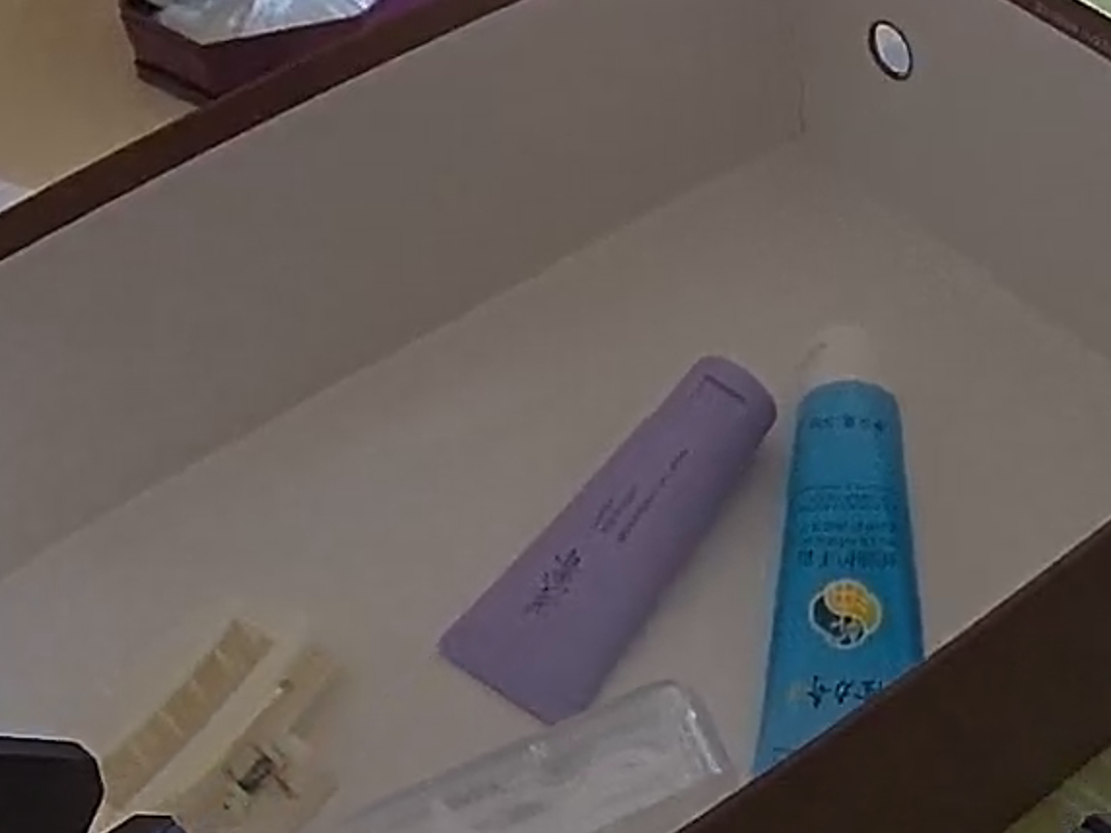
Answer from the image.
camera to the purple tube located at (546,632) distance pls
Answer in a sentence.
It's about 387 millimeters away.
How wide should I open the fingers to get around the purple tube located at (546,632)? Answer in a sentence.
I'd say 35 millimeters.
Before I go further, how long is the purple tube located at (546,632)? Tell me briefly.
around 113 millimeters
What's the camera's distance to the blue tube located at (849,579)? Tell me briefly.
380 millimeters.
